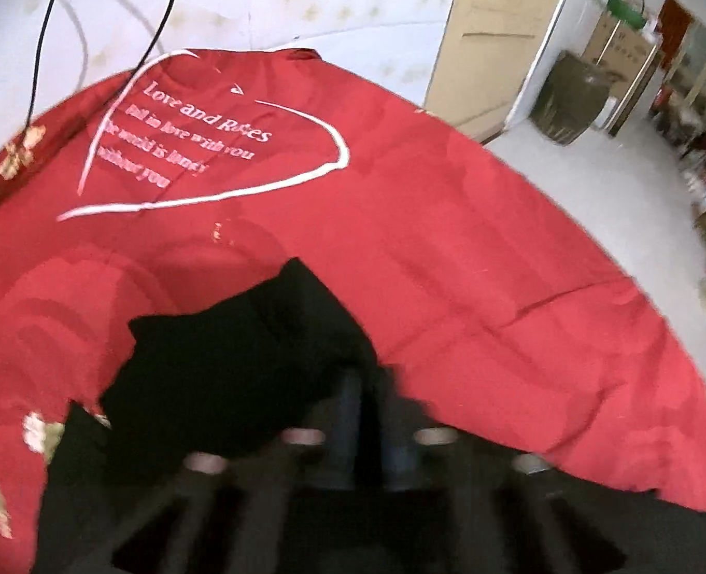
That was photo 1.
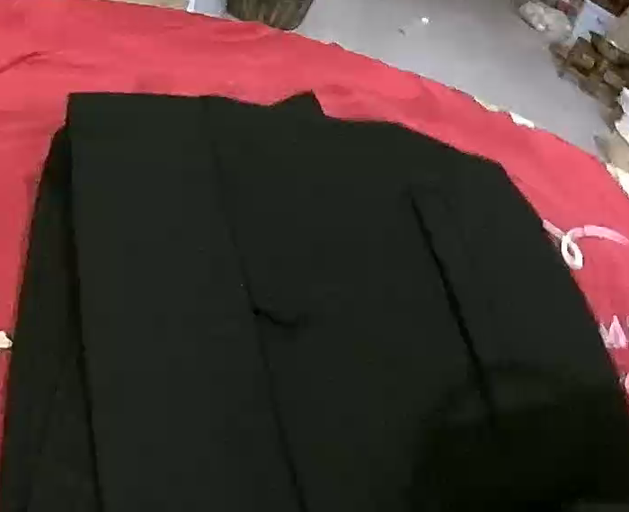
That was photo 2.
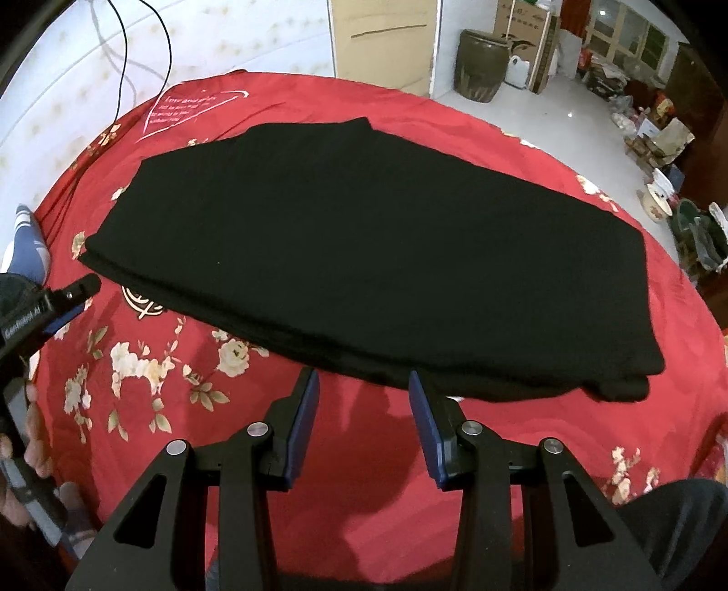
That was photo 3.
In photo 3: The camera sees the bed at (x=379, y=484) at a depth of 140 millimetres.
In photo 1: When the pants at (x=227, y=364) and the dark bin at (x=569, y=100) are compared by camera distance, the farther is the dark bin.
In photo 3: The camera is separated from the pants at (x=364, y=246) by 189 millimetres.
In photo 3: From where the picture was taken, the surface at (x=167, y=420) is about 156 millimetres away.
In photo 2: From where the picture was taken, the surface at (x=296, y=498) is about 120 millimetres away.
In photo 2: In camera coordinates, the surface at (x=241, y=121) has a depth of 208 millimetres.
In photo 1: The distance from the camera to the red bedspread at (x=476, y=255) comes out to 177 millimetres.
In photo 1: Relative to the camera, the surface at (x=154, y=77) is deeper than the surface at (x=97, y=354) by 75 millimetres.
